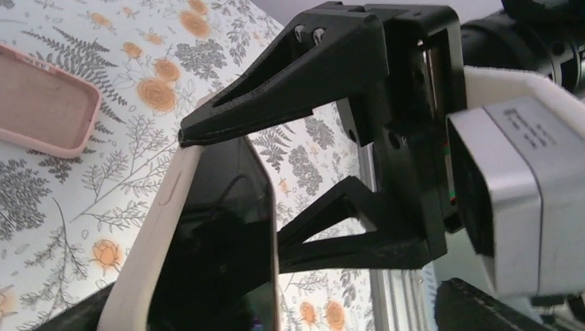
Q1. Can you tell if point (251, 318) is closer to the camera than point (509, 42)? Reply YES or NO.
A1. YES.

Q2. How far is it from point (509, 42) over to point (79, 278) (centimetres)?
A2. 28.7 cm.

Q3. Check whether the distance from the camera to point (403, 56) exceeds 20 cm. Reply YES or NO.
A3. NO.

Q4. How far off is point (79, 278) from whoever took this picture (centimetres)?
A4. 23.5 cm.

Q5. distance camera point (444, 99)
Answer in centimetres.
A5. 13.3 cm.

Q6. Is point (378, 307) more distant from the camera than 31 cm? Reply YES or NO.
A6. YES.

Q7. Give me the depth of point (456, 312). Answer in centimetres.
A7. 7.5 cm.

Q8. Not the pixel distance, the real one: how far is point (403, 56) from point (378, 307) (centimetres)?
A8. 37.2 cm.

